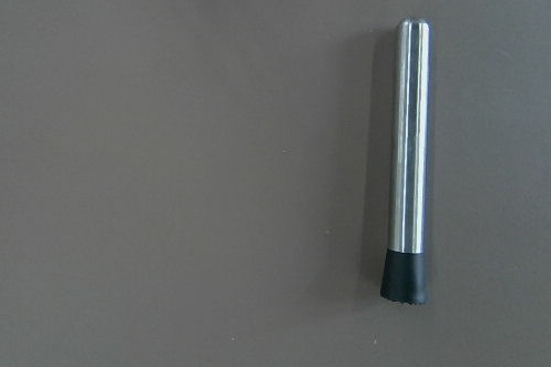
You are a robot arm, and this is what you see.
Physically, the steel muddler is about 21.0 cm in length.
